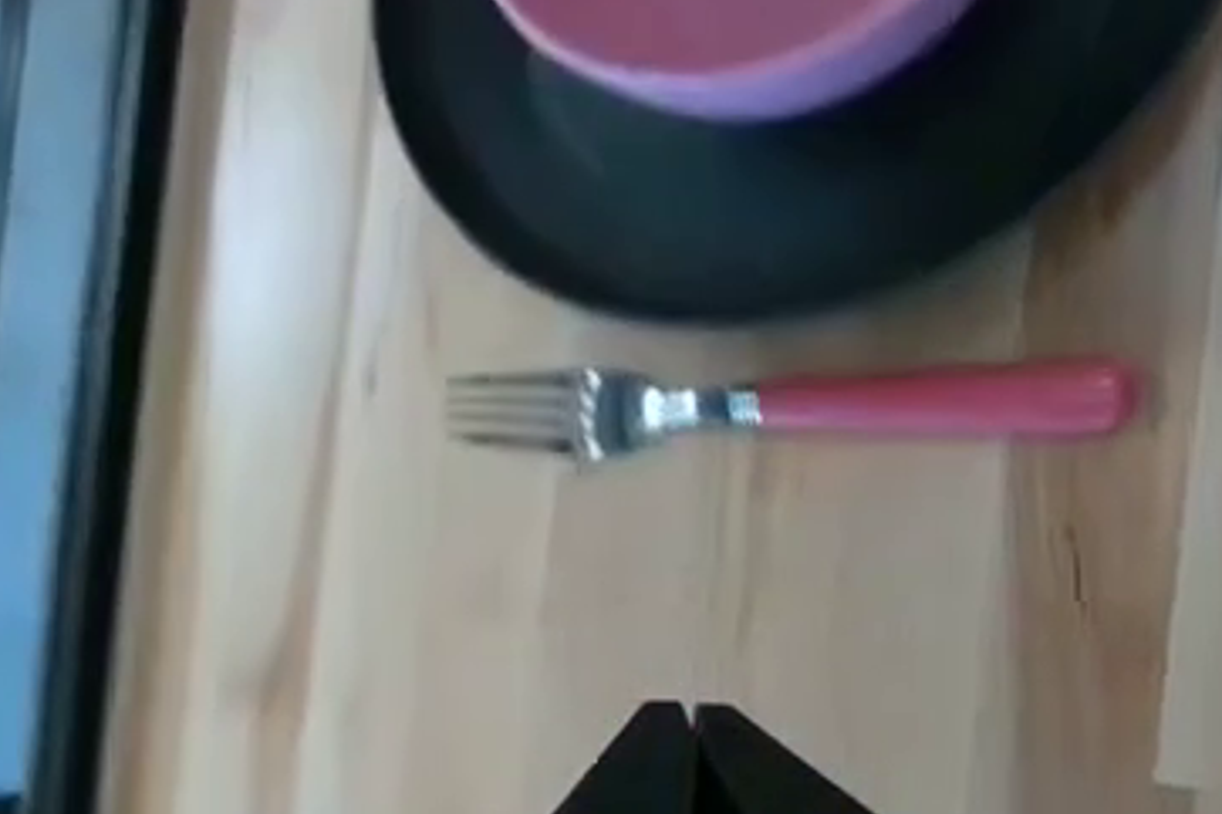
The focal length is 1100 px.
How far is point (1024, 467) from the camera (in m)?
0.289
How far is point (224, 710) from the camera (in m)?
0.401
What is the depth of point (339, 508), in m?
0.382
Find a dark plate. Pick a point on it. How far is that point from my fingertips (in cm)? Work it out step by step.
Where the fingertips would meet: pixel (707, 762), depth ≈ 11.0 cm
Dark plate: pixel (670, 217), depth ≈ 32.5 cm
Ahead = object depth − fingertip depth = 32.5 − 11.0 = 21.5 cm
Right of the fingertips ≈ 0.9 cm
Down from the fingertips ≈ -12.4 cm
Total distance = √(ahead² + right² + down²) = √(21.5² + 0.9² + (-12.4)²) = 24.8 cm
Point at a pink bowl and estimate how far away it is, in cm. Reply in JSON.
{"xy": [720, 35], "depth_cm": 29.2}
